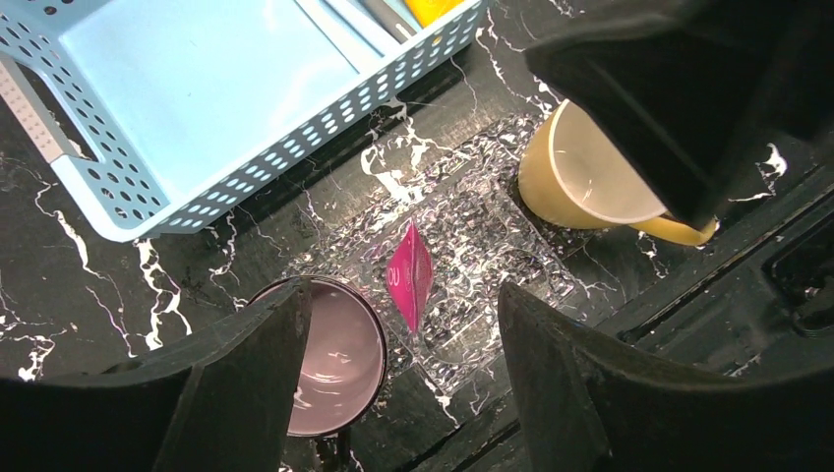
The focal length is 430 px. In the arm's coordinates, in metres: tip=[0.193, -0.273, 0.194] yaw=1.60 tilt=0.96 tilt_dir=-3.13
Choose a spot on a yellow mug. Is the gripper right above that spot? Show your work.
Yellow mug: at (589, 174)
Going straight down, the gripper lands at: (401, 282)
Offset right in the picture ≈ 0.140 m
Offset up in the picture ≈ 0.081 m
Picture right, in the arm's axes = (cos(yaw), sin(yaw)) = (cos(1.60), sin(1.60)) = (-0.029, 1.000)
Picture up, in the arm's axes = (-sin(yaw), cos(yaw)) = (-1.000, -0.029)
Move = offset right · picture right + offset up · picture up = 0.140 · (-0.029, 1.000) + 0.081 · (-1.000, -0.029) = (-0.085, 0.138) m
Goal = tip + move = (0.193, -0.273) + (-0.085, 0.138) = (0.108, -0.135) m
Distance to move = √((-0.085)² + 0.138²) = 0.162 m
Lined up (within 0.02 m)? 0.162 ≥ 0.02, so no
